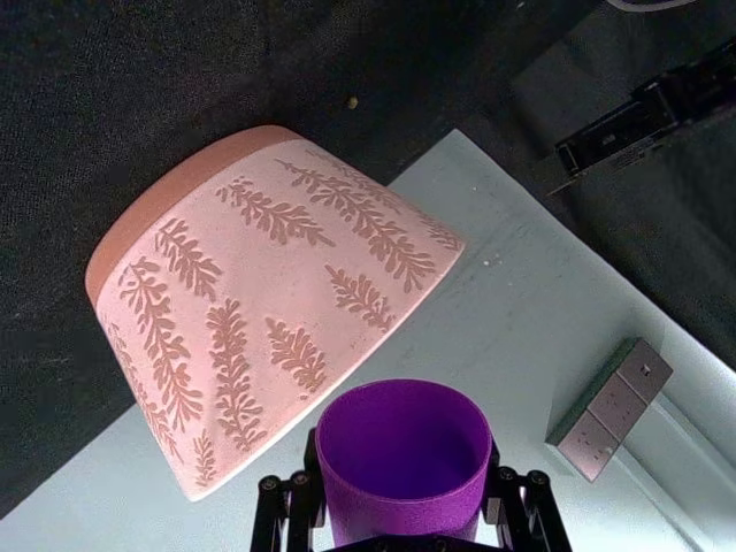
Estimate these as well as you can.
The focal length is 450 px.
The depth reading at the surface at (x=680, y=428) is 82.1 cm.
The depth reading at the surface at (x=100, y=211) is 12.9 cm.
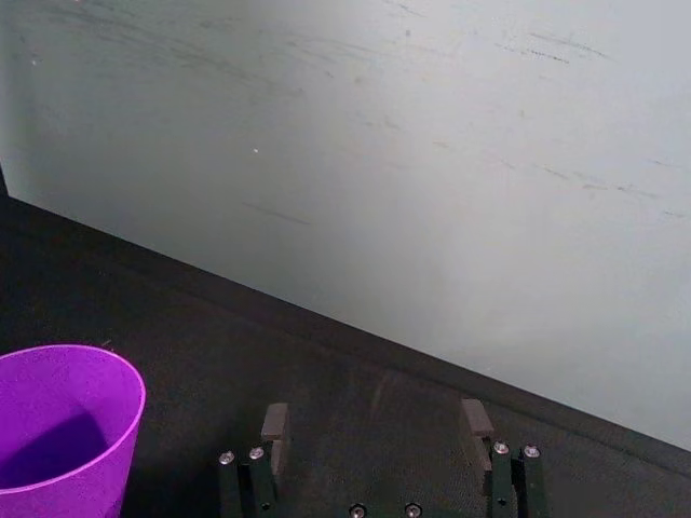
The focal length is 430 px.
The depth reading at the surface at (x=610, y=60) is 48.9 cm.
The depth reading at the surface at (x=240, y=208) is 69.1 cm.
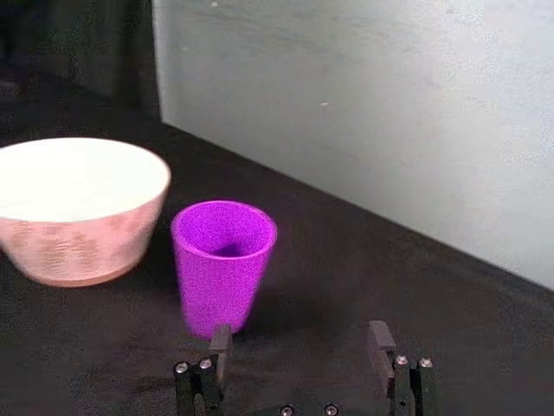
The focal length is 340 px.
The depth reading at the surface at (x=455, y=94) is 59.5 cm.
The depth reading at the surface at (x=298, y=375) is 23.9 cm.
